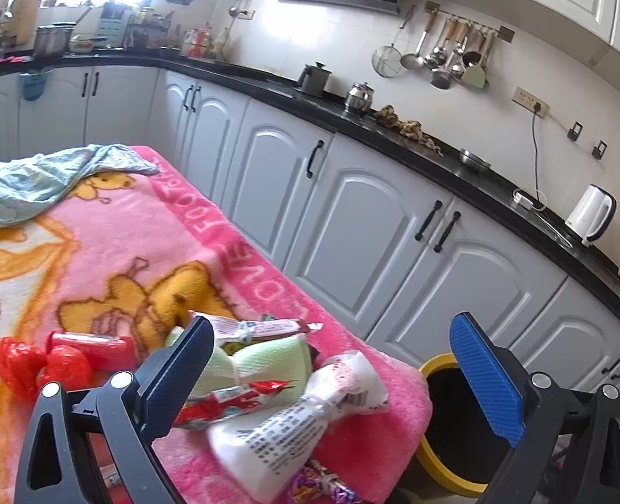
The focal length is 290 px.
From this vantage point, how far off is the pink blanket at (253, 262), in mm?
About 416 mm.
What distance separates pixel (185, 190) from the camera, in mm?
About 495 mm.
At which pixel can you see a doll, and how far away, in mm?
I can't answer that: there isn't a doll in the photo.
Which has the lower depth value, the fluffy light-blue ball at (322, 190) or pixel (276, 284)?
I don't see the fluffy light-blue ball anywhere in the frame.
Distance of the white wrapper at (295, 432) from the lens, in mm?
About 180 mm.
Looking at this photo, is pixel (184, 252) or pixel (119, 345) farther from where the picture was taken?
Pixel (184, 252).
